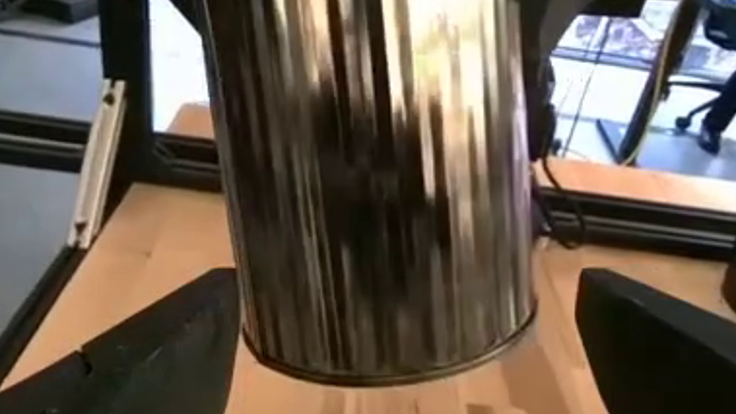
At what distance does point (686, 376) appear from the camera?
0.079 meters

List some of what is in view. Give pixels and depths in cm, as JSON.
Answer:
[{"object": "silver candle tin", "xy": [369, 154], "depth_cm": 10.9}]

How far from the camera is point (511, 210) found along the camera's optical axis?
121mm

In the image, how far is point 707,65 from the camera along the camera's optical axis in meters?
3.094

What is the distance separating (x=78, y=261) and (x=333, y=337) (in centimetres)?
45.9

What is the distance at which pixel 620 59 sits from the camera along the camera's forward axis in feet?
10.585

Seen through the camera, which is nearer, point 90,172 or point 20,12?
point 90,172

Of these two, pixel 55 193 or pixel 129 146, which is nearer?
pixel 129 146

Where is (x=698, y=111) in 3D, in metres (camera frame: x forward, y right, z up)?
(3.010, 1.585, 0.459)

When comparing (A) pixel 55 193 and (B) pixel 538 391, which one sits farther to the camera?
(A) pixel 55 193

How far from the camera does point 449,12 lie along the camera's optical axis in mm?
104

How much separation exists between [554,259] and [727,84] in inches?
110.74

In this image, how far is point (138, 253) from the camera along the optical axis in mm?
533

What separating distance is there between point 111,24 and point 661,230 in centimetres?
57.2

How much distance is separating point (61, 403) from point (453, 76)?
7.6 centimetres

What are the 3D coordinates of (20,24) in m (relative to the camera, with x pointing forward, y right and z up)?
(3.011, -1.702, 0.894)

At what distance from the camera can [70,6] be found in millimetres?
3098

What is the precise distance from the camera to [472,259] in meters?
0.117
